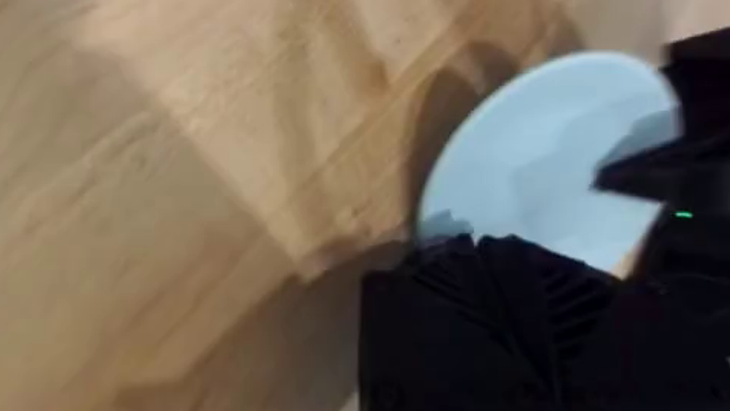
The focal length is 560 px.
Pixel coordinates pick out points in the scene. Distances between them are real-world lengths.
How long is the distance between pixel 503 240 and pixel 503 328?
0.041 m

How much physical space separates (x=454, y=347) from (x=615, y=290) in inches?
2.26

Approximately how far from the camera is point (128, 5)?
11.1cm

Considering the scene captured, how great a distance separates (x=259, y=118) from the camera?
14.2 cm

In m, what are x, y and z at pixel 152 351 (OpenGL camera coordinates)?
(-0.050, -0.035, -0.130)

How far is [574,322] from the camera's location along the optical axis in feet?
0.501

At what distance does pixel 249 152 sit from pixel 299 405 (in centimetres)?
8.3

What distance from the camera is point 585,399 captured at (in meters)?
0.128

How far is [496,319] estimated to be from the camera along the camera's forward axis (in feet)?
0.500

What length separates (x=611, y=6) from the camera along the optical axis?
0.325m

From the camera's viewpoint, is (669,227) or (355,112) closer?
(355,112)

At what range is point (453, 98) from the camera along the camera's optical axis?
21.1 centimetres

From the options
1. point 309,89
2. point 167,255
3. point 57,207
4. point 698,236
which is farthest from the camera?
point 698,236

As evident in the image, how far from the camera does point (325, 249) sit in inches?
6.69

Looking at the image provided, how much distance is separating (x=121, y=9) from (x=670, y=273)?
1.534 ft

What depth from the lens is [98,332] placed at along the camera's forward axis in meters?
0.119

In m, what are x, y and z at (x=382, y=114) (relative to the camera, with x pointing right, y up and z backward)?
(0.006, 0.029, -0.180)

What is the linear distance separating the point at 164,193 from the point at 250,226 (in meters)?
0.027

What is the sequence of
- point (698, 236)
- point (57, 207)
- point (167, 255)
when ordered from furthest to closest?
point (698, 236) > point (167, 255) > point (57, 207)

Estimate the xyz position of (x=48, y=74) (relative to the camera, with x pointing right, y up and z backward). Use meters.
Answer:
(-0.059, 0.024, -0.102)

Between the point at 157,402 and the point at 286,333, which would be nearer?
the point at 157,402

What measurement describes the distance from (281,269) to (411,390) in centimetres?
5.1

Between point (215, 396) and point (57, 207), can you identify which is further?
point (215, 396)
